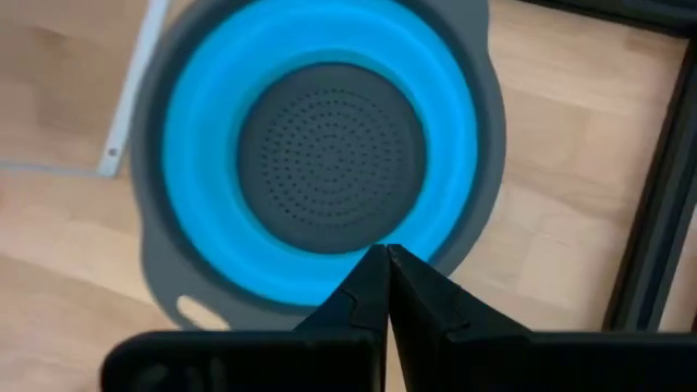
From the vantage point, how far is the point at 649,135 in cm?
23.7

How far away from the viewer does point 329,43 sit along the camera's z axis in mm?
242

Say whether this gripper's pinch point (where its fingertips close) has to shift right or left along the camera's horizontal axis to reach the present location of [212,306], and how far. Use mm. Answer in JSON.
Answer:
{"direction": "left", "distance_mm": 83}

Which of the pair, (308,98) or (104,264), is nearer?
(308,98)

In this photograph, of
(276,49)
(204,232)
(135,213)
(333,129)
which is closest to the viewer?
(204,232)

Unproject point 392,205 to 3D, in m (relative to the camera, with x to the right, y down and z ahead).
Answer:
(0.031, 0.005, 0.255)

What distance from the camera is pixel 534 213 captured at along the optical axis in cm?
24.5

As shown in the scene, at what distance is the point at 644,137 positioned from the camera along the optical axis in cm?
23.7

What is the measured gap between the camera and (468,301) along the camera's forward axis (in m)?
0.068

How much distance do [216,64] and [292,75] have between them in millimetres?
57

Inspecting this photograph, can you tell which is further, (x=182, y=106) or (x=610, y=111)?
(x=610, y=111)

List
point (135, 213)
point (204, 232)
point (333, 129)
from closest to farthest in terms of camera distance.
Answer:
point (204, 232) → point (333, 129) → point (135, 213)

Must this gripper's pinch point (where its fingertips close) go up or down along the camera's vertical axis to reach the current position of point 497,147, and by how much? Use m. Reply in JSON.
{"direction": "up", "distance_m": 0.045}

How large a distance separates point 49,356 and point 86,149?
0.571ft

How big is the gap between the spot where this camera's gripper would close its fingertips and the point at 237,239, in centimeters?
13.6

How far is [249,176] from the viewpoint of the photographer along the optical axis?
0.847 ft

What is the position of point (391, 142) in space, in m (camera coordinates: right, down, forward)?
(0.030, -0.041, 0.255)

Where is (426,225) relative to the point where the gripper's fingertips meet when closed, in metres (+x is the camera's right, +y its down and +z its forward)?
(0.033, -0.003, 0.090)

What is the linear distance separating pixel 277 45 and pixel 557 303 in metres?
0.261

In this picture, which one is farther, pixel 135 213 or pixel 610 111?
pixel 135 213

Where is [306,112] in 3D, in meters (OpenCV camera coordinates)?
(-0.032, -0.063, 0.258)

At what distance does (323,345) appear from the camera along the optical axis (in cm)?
3.4

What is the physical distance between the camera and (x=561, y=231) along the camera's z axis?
0.243 metres

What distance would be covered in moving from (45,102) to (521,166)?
0.382 m

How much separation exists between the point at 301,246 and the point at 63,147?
21.8cm

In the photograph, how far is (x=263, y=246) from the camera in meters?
0.227

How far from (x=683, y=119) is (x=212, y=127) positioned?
30.8cm
